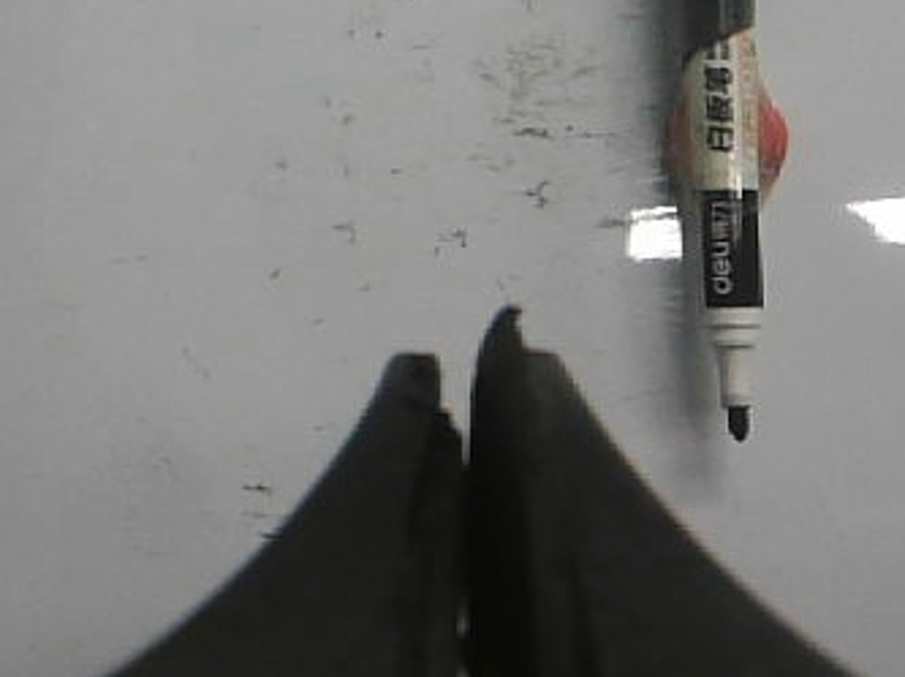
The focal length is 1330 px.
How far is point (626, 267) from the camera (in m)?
0.338
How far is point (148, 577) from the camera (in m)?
0.333
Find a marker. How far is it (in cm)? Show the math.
Position in the image: (729, 129)
Opposite edges: (672, 152), (784, 152)
Size in pixels = 784 - 672 = 112 px
Physical size ≈ 2.8 cm
Depth = focal length * physical size / size in pixels = 1330 * 2.8 / 112 = 33.2 cm
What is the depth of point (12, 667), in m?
0.331
